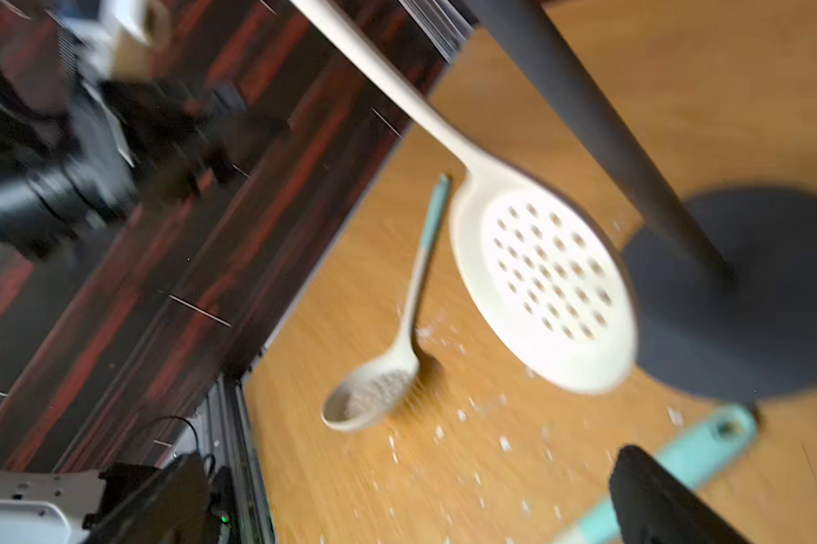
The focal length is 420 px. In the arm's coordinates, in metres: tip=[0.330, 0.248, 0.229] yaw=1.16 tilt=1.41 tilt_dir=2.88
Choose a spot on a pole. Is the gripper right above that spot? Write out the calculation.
Pole: at (539, 52)
Going straight down, the gripper lands: below the image
Gap right in the image ≈ 0.070 m
Gap up in the image ≈ 0.121 m
Image right, in the arm's axes = (cos(yaw), sin(yaw)) = (cos(1.16), sin(1.16)) = (0.399, 0.917)
Image up, in the arm's axes = (-sin(yaw), cos(yaw)) = (-0.917, 0.399)
Move = gap right · image right + gap up · image up = 0.070 · (0.399, 0.917) + 0.121 · (-0.917, 0.399) = (-0.083, 0.112) m
Goal = tip + move = (0.330, 0.248) + (-0.083, 0.112) = (0.247, 0.360) m
Distance to move = √((-0.083)² + 0.112²) = 0.139 m
Lined up (within 0.02 m)? 0.139 ≥ 0.02, so no
